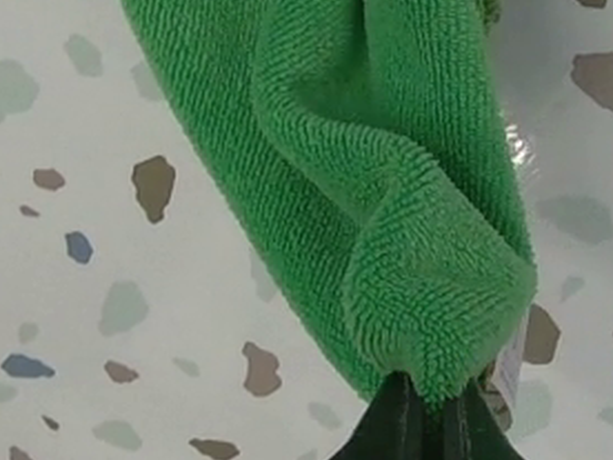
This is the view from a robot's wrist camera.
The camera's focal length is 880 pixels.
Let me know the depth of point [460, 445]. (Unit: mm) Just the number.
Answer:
106
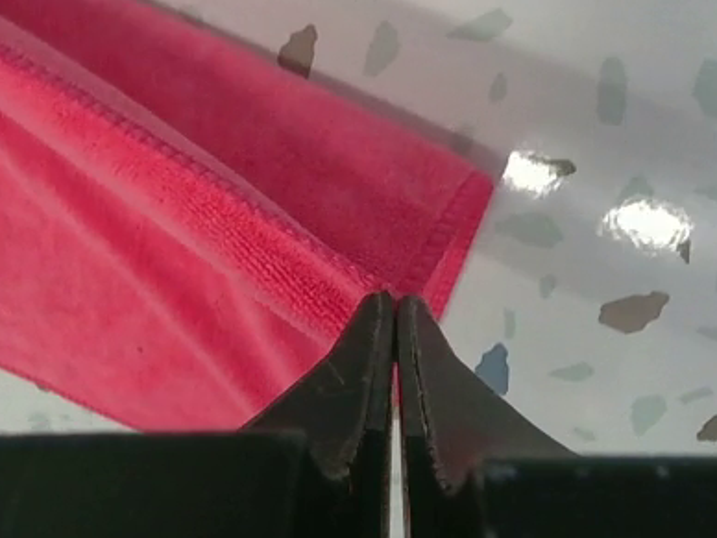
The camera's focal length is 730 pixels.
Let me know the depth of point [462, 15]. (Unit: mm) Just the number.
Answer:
207
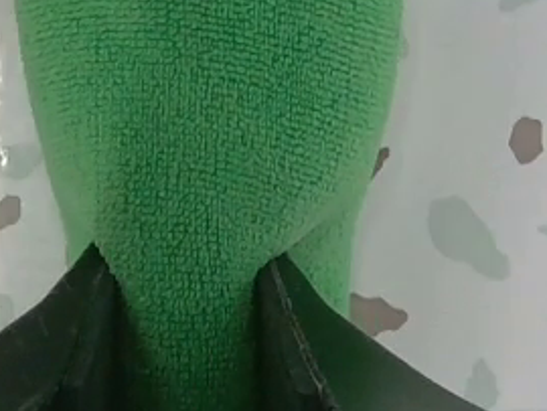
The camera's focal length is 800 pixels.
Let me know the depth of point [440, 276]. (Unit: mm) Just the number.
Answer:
187
